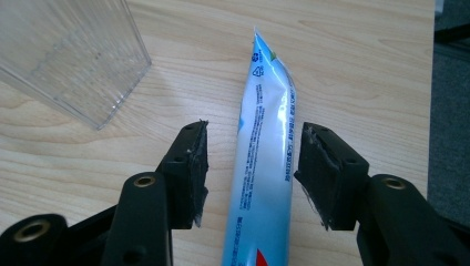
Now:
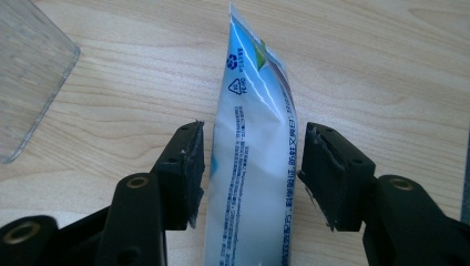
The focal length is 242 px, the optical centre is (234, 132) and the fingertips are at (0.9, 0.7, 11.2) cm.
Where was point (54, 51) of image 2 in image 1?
[135, 62]
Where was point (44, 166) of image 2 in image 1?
[121, 133]
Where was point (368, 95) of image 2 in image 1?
[351, 93]
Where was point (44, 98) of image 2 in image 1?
[125, 90]
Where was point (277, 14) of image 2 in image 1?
[286, 42]
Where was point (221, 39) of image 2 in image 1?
[246, 56]
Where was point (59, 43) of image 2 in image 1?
[139, 57]
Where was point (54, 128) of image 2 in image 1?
[130, 109]
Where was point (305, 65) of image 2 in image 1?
[305, 74]
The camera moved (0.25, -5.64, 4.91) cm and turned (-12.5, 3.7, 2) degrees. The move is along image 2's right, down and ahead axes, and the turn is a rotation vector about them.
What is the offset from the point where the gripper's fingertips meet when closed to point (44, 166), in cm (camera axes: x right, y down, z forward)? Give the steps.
Same point in image 1: (121, 133)
Lens distortion: small
With the camera's turn undone = (121, 133) rotated by (12.5, -3.7, -2) degrees = (98, 83)
Parallax in y = 83 - 166 = -83 px
Pixels from centre = 83 - 132 = -49 px
Depth = (focal length * move down - pixels from centre * move ahead) / parallax = (242 * (-5.64) - (-49) * 4.91) / (-83) = (-1364.88 - (-240.59)) / (-83) = -1124.29 / (-83) = 13.5 cm
Right of the camera = (x - centre x) * depth / focal length = (44 - 234) * 13.5 / 242 = -10.6 cm
Down from the camera = (y - centre y) * depth / focal length = (166 - 132) * 13.5 / 242 = 1.9 cm
Offset = (right, down, depth) - fingertips = (-10.6, 1.9, 13.5) - (0.9, 0.7, 11.2) = (-11.5, 1.2, 2.3) cm
Is that point where the fingertips would close? no
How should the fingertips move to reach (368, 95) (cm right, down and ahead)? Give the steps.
Same point in image 1: (351, 93)
Lens distortion: small
With the camera's turn undone = (351, 93) rotated by (12.5, -3.7, -2) degrees = (336, 34)
Parallax in y = 34 - 95 = -61 px
Pixels from centre = 34 - 132 = -98 px
Depth = (focal length * move down - pixels from centre * move ahead) / parallax = (242 * (-5.64) - (-98) * 4.91) / (-61) = (-1364.88 - (-481.18)) / (-61) = -883.7 / (-61) = 14.5 cm
Right of the camera = (x - centre x) * depth / focal length = (368 - 234) * 14.5 / 242 = 8.0 cm
Down from the camera = (y - centre y) * depth / focal length = (95 - 132) * 14.5 / 242 = -2.2 cm
Offset = (right, down, depth) - fingertips = (8.0, -2.2, 14.5) - (0.9, 0.7, 11.2) = (7.1, -2.9, 3.3) cm
Is that point where the fingertips would close? no
